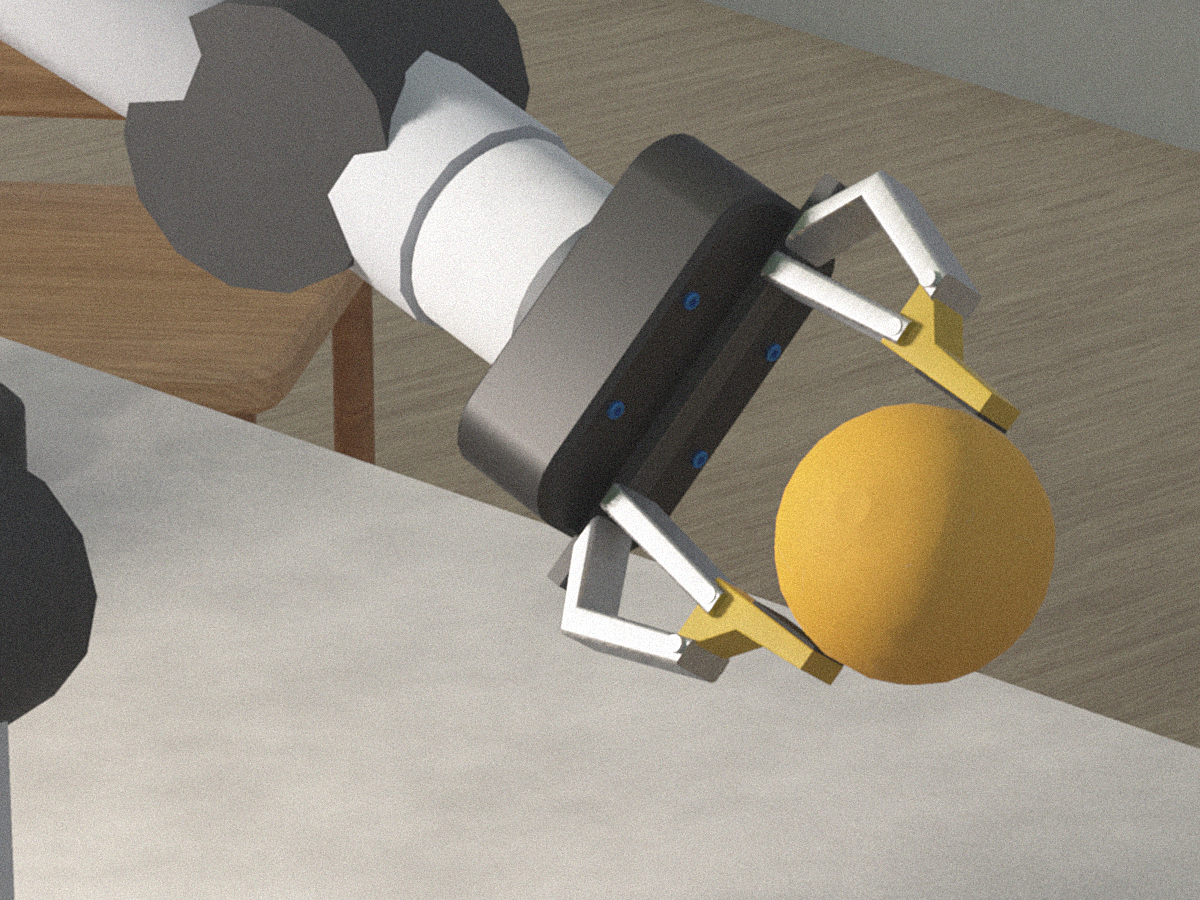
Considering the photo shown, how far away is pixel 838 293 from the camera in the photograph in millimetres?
1415

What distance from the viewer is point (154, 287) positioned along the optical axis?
11.670 ft

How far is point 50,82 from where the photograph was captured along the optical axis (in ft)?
12.333

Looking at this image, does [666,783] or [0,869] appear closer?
[0,869]

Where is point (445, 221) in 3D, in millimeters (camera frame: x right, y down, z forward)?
(-41, -60, 1467)

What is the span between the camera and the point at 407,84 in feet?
4.900

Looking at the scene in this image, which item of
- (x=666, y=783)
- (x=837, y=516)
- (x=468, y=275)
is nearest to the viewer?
(x=837, y=516)

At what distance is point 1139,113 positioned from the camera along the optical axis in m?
5.692

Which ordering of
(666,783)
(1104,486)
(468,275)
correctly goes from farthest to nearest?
(1104,486)
(666,783)
(468,275)

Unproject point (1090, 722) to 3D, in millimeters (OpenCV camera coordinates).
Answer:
(173, 96, 1961)

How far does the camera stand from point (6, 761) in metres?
1.545

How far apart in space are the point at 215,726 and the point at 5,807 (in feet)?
1.361

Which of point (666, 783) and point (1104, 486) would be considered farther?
point (1104, 486)

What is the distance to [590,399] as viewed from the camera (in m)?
1.425

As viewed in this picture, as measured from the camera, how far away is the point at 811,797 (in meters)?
1.894

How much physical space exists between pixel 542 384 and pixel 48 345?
2.030 metres

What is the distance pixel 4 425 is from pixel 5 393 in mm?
35

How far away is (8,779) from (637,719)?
0.454m

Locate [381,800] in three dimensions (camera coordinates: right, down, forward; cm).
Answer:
(-7.4, 11.9, 189.3)

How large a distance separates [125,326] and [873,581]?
215.2 centimetres

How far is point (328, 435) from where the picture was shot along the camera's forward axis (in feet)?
15.608

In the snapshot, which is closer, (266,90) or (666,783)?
(266,90)

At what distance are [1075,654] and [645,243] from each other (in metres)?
2.838
